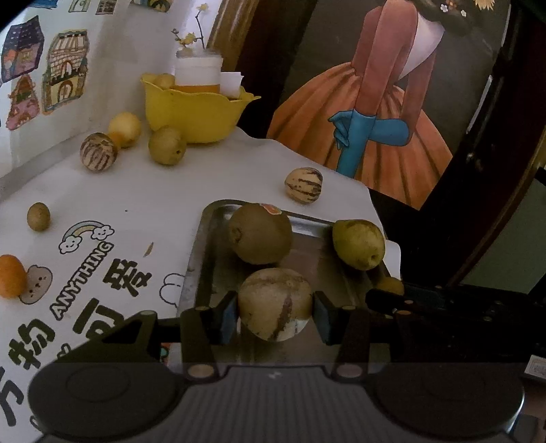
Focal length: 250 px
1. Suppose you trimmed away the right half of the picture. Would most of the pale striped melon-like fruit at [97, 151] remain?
Yes
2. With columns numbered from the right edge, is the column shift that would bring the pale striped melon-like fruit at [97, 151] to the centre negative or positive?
Negative
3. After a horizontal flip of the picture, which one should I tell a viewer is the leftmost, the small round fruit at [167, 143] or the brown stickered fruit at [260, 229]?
The brown stickered fruit
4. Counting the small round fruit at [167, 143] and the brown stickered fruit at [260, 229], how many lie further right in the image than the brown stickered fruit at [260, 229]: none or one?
None
